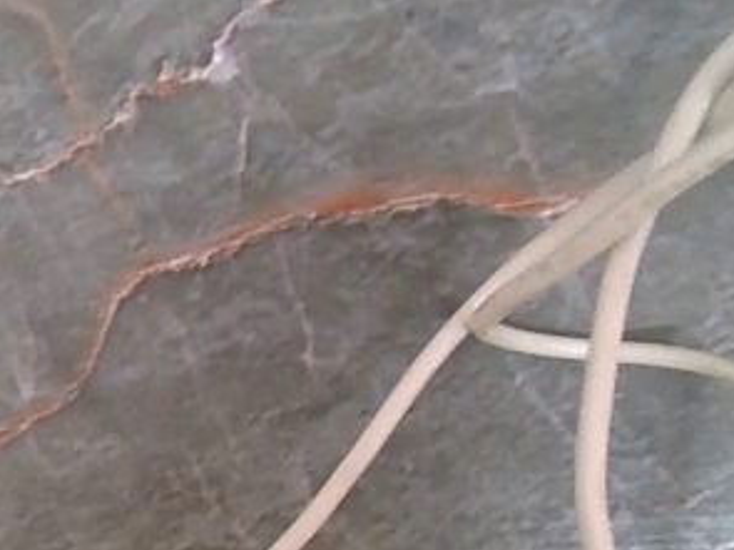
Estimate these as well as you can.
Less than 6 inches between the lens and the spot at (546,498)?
Yes.
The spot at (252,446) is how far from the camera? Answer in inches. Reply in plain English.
I'd estimate 3.4 inches.
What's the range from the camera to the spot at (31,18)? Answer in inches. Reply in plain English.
It's 3.3 inches away.
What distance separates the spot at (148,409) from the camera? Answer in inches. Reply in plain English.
The depth is 3.3 inches.
